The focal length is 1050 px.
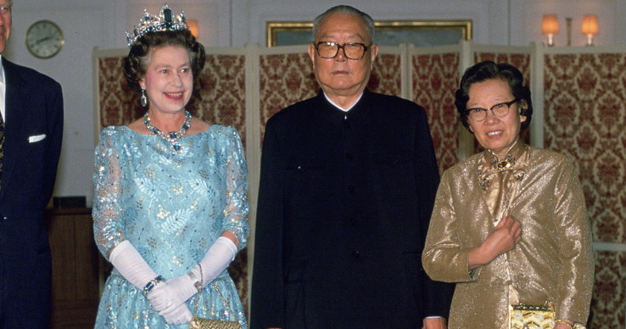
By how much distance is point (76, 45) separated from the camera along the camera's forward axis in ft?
28.5

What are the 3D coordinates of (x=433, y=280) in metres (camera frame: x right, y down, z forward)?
(0.33, 0.32, 2.90)

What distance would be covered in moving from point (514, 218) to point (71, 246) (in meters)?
5.32

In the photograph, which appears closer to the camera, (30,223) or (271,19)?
(30,223)

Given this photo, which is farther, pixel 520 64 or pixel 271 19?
pixel 271 19

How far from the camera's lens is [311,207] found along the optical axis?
2.92m

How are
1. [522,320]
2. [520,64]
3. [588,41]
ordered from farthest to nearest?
[588,41] → [520,64] → [522,320]

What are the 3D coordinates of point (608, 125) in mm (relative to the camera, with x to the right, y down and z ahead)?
(1773, -235, 6465)

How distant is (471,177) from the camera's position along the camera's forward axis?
293cm

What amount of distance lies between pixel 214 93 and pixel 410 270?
12.1ft

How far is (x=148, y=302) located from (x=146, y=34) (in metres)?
0.75

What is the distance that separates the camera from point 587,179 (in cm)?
656

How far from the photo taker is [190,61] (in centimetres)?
295

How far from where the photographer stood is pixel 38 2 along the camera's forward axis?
8718 millimetres

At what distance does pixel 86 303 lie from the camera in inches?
300

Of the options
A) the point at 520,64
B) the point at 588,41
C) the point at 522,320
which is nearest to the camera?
the point at 522,320

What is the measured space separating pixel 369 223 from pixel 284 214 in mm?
240

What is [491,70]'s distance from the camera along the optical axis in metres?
2.88

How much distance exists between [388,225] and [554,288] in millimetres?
471

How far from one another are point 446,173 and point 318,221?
38 cm

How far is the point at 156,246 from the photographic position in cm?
291

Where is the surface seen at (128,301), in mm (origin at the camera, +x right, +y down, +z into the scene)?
(-513, 381, 2893)

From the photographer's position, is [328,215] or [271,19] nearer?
[328,215]
